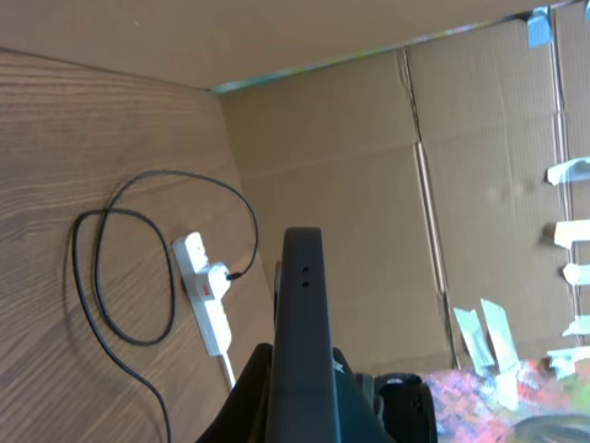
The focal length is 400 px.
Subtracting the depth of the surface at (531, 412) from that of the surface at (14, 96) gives -67.0 centimeters.
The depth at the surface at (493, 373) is 104.4 centimeters.
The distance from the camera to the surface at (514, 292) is 97.8 centimeters.
